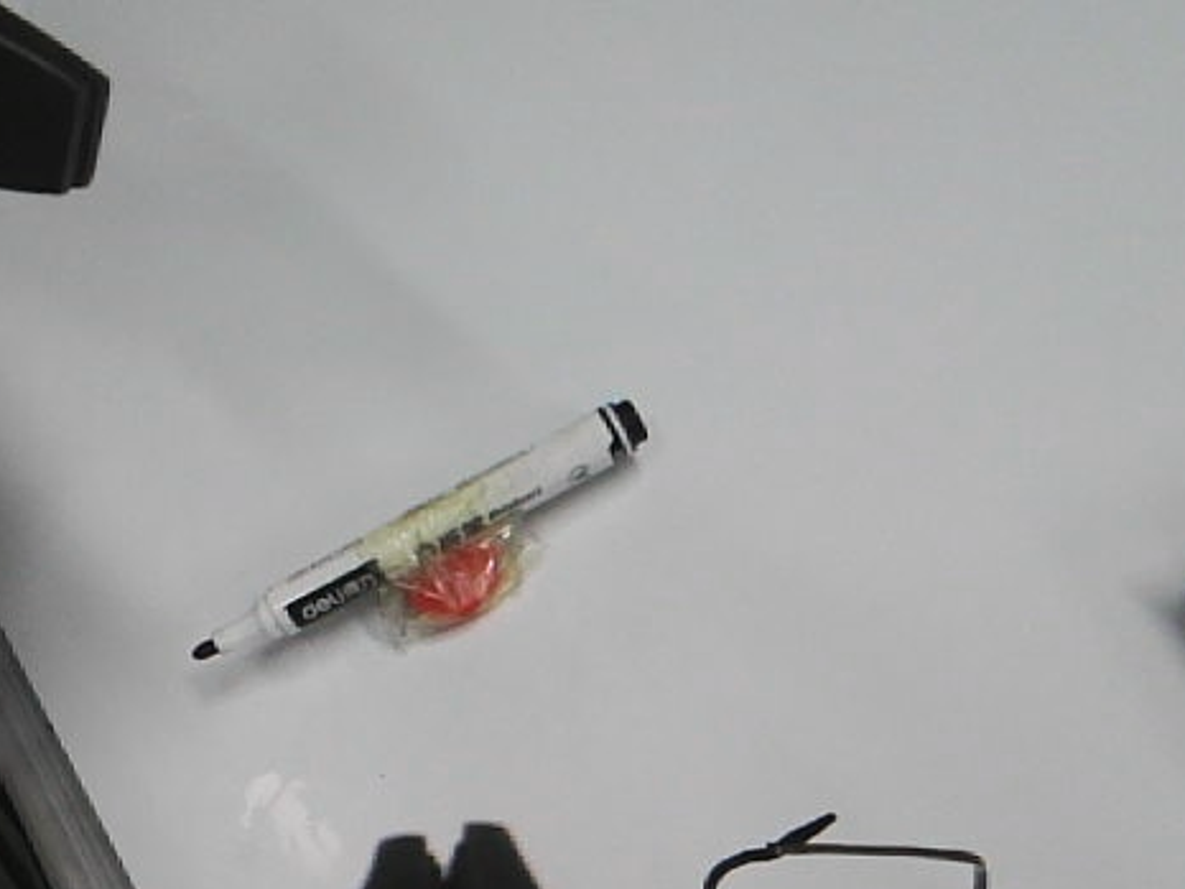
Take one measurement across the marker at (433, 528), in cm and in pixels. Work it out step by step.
Physical size ≈ 14.5 cm
Edge pixels: (192, 656), (641, 419)
Apparent size = √((641 − 192)² + (656 − 419)²) = 508 px
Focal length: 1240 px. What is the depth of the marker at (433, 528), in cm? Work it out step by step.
Distance = focal length × physical size ÷ apparent size = 1240 × 14.5 ÷ 508 = 35.4 cm
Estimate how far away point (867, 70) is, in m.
0.38
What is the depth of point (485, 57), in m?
0.44
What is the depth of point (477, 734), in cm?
32.9
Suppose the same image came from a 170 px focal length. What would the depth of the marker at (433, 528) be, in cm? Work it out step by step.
Distance = focal length × physical size ÷ apparent size = 170 × 14.5 ÷ 508 = 4.9 cm
